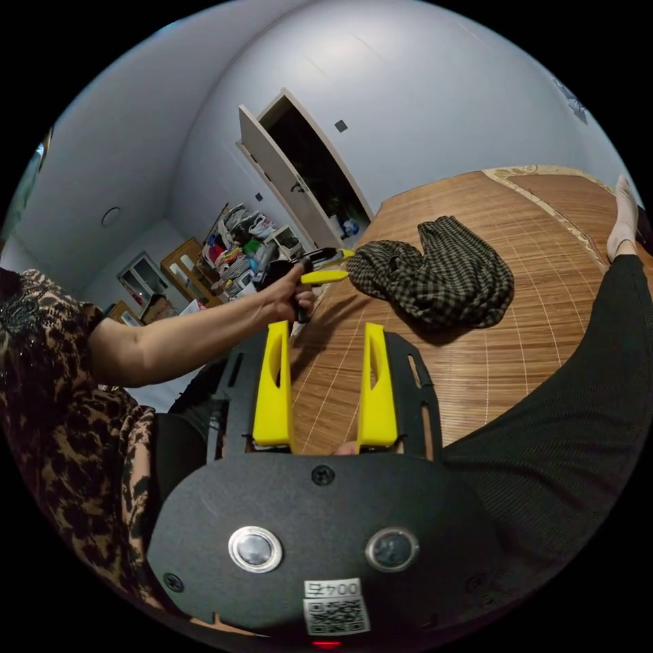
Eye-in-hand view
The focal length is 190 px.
- What's the range from the camera to the surface at (346, 164)? Measure in centimetres.
= 159
- Find the depth of the surface at (300, 191). Measure in centimetres.
= 160
- Tell me how far into the scene the surface at (193, 275) sits, measured from the camera. Measure in centimetres.
= 366
- Give me the depth of the surface at (181, 208). Measure in centimetres.
= 315
- Report the depth value at the surface at (479, 266). Measure in centimetres.
= 31
